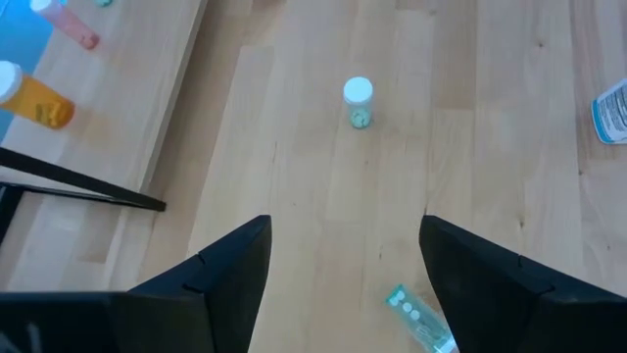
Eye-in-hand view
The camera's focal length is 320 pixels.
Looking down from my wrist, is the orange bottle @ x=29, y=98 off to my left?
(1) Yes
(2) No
(1) Yes
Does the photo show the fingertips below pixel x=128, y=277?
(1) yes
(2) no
(2) no
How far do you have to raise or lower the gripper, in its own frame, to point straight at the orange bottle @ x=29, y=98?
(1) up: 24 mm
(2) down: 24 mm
(1) up: 24 mm
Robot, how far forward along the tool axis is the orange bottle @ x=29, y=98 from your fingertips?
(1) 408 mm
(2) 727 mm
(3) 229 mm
(3) 229 mm
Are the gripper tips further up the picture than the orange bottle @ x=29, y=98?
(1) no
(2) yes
(1) no
